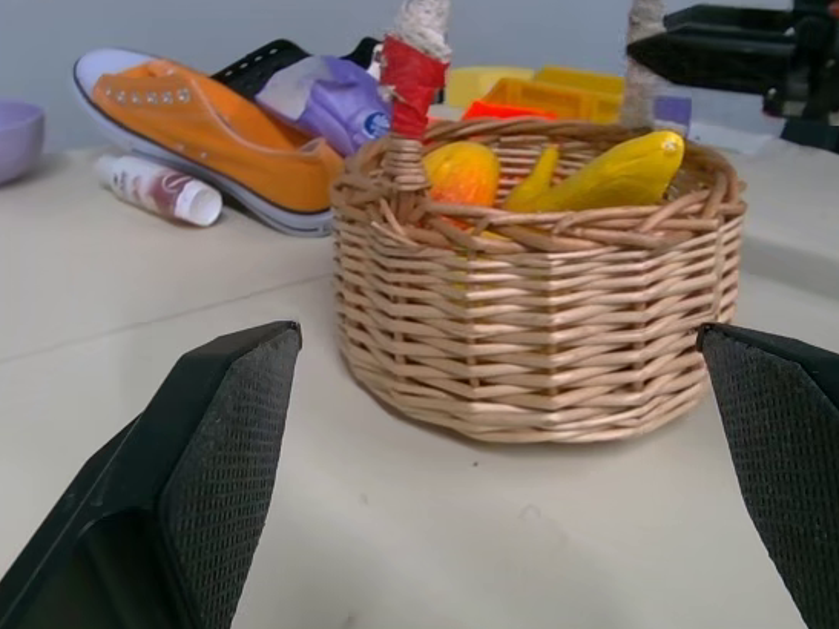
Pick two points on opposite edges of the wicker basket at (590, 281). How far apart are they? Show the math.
Actual size ≈ 17.4 cm
Opposite edges: (338, 281), (737, 281)
Size in pixels = 737 - 338 = 399 px
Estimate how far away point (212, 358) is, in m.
0.076
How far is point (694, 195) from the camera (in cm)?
23.3
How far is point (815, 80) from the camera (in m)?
0.274
